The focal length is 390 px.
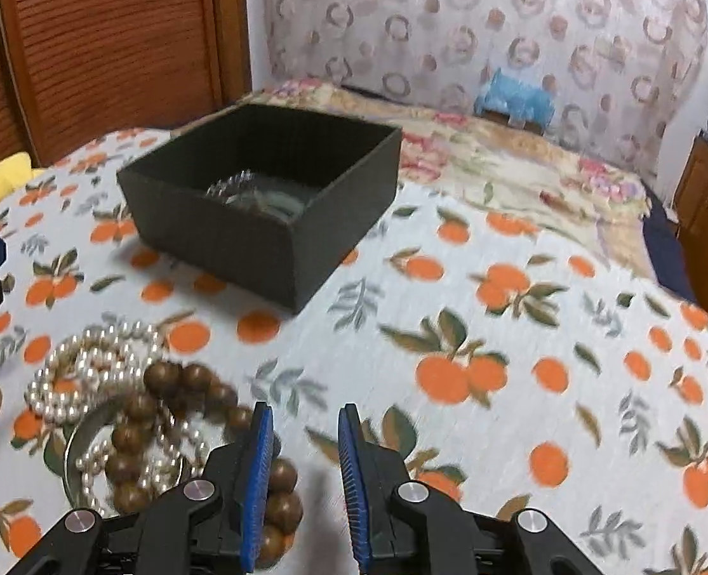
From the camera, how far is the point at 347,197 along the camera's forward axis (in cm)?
19.7

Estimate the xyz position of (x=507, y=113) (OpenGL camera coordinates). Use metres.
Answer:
(0.751, 0.837, -1.643)

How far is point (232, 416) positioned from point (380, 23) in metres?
2.118

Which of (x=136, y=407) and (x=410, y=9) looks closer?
(x=136, y=407)

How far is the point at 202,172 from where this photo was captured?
10.26 inches

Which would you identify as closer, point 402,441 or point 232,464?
point 232,464

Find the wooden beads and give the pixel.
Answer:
(174, 393)

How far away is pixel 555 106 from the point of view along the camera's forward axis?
1620 millimetres

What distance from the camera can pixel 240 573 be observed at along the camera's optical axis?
0.060 meters

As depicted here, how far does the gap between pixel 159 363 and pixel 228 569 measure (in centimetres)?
10.0

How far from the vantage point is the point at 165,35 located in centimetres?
90.5

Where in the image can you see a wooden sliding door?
(22, 19)

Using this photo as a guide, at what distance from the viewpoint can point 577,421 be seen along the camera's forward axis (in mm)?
157

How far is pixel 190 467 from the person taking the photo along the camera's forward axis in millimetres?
132

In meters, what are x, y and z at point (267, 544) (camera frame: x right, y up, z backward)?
(-0.027, -0.086, -0.108)

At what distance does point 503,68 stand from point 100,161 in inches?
75.52

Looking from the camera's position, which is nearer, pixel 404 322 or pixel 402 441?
pixel 402 441

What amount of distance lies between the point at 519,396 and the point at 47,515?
0.721 ft

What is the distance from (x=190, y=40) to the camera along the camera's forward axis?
1003 millimetres
